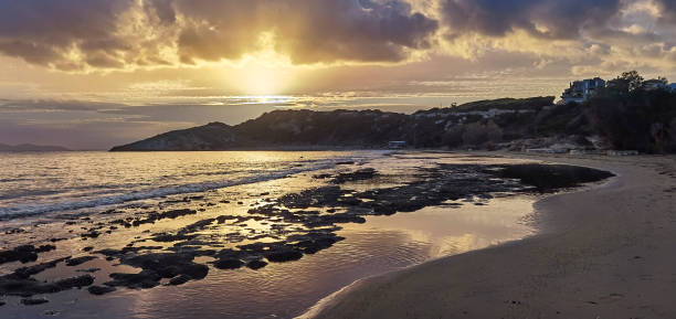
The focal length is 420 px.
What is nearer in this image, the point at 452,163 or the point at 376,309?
the point at 376,309

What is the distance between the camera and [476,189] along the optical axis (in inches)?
1156

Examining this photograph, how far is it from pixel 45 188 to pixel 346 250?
34888 mm

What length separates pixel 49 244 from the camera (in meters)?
14.9

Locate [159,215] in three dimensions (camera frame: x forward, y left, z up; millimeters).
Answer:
(20891, 8851, -2795)

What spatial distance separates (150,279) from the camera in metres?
10.6

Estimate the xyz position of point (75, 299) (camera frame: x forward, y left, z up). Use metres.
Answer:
(9.30, 5.80, -3.10)

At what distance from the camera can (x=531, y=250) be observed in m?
12.0

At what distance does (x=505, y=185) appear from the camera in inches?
1229

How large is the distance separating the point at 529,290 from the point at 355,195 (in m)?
19.3

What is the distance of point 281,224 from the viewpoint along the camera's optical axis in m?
18.1

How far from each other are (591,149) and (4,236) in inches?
3455

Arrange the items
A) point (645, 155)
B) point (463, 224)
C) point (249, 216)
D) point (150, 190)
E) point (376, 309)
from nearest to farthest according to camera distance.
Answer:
point (376, 309) → point (463, 224) → point (249, 216) → point (150, 190) → point (645, 155)

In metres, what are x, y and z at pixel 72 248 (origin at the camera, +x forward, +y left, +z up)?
(14.32, 9.03, -3.04)

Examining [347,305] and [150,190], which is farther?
[150,190]

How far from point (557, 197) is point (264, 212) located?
16457 millimetres

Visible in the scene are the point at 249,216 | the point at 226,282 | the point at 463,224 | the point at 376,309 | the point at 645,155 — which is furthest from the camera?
the point at 645,155

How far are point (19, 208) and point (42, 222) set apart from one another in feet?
23.9

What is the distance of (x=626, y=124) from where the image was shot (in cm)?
6662

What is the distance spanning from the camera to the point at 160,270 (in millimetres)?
11289

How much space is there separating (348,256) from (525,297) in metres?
5.56

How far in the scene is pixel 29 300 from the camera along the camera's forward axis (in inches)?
362

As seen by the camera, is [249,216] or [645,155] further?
[645,155]
